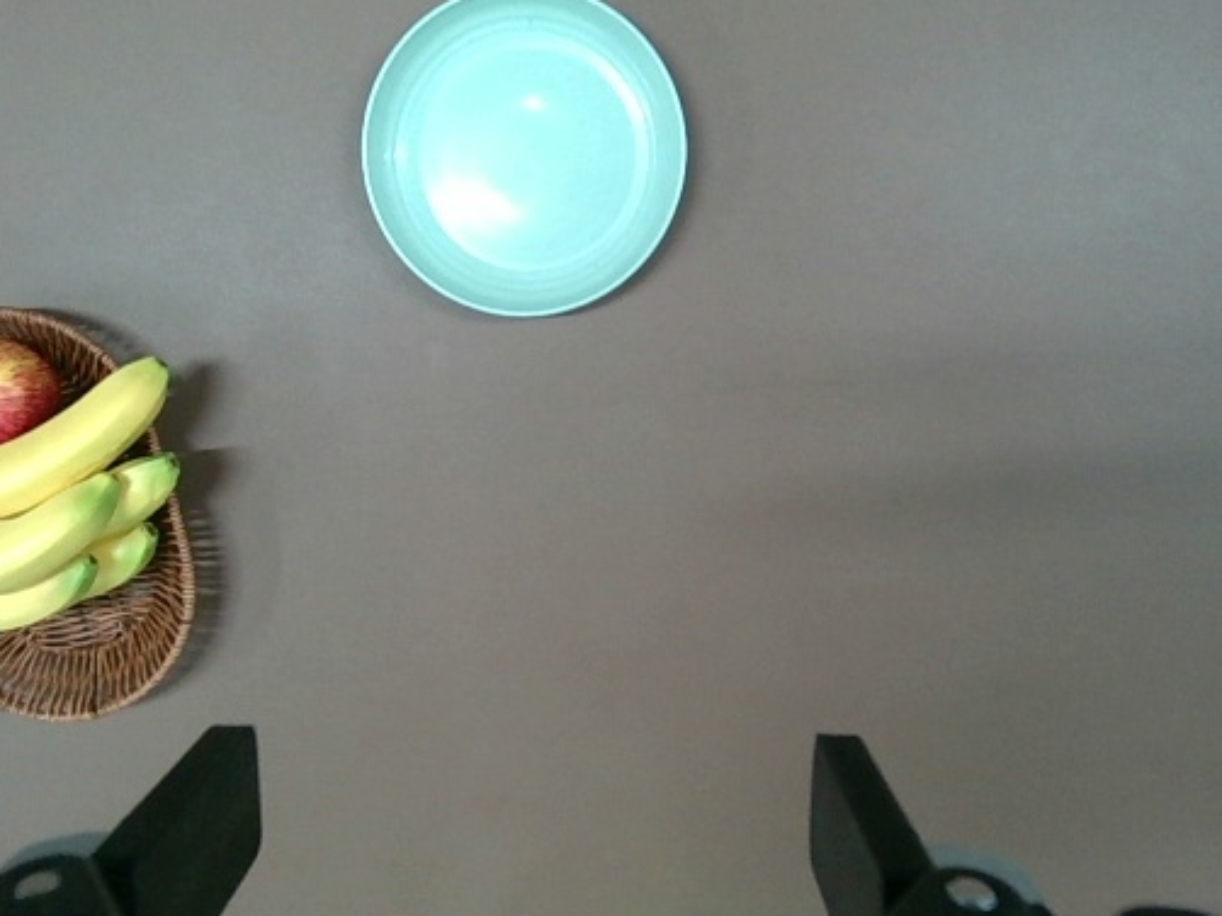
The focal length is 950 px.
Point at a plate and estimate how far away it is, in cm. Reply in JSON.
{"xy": [525, 149], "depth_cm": 59.0}
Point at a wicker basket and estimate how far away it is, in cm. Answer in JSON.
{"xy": [93, 659], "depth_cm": 64.7}
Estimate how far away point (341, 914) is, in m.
0.686
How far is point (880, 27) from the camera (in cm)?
57.8
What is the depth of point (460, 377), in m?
0.620
